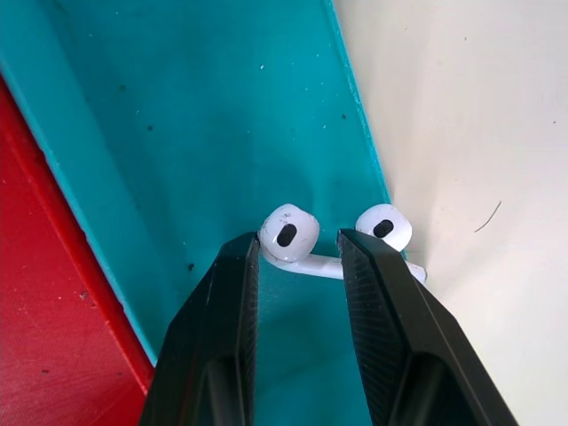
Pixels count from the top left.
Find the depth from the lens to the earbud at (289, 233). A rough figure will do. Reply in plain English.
From the viewpoint of this photo, the earbud at (289, 233) is 9 centimeters away.
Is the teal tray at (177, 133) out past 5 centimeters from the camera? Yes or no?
yes
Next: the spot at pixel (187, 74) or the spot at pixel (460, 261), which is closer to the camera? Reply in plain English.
The nearer to the camera, of the spot at pixel (187, 74) and the spot at pixel (460, 261), is the spot at pixel (187, 74).
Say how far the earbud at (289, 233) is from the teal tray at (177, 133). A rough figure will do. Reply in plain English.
Measured in 3D, the distance from the earbud at (289, 233) to the teal tray at (177, 133) is 4 centimeters.
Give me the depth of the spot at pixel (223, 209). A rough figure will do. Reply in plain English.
The spot at pixel (223, 209) is at a depth of 11 centimeters.
